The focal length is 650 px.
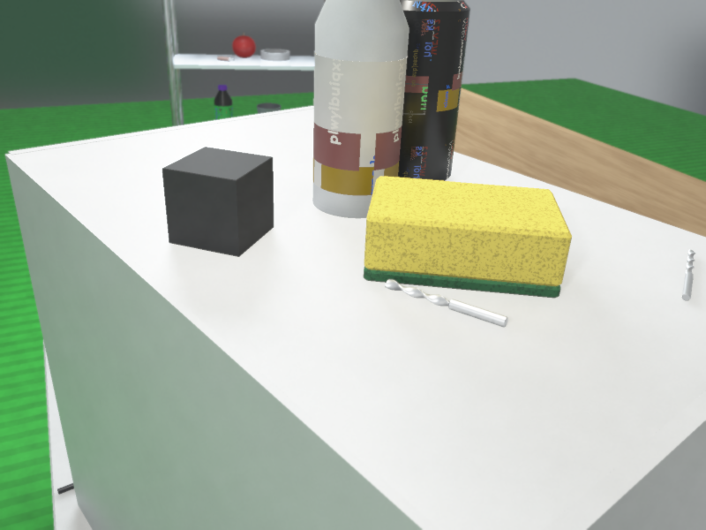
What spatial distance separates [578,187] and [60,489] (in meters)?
1.047

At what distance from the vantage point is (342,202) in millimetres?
397

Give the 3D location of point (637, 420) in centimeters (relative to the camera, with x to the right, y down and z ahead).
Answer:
(10.6, 5.8, 24.1)

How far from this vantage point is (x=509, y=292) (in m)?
0.322

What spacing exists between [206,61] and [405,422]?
2034mm

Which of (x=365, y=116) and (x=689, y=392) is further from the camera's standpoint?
(x=365, y=116)

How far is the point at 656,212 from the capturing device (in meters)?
1.126

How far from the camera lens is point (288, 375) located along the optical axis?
256 millimetres

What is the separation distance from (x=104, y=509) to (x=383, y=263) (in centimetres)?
37.9

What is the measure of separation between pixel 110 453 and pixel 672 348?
15.13 inches

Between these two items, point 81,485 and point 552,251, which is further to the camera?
point 81,485

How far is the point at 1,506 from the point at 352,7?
4.857 feet

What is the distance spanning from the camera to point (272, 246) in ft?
1.180

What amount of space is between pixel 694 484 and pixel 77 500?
0.571 meters

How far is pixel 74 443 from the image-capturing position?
0.572 m

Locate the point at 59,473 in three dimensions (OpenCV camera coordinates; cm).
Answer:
(-30.7, 21.8, 67.8)

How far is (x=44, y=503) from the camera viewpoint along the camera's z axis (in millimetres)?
1437

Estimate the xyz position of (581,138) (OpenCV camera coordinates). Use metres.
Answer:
(0.443, -0.246, 1.260)

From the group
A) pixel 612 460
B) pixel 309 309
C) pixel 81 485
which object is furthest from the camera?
pixel 81 485

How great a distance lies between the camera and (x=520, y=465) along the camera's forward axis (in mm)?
218

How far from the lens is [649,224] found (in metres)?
0.412

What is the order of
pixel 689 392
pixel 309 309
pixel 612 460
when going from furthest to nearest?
pixel 309 309, pixel 689 392, pixel 612 460

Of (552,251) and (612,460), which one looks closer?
(612,460)
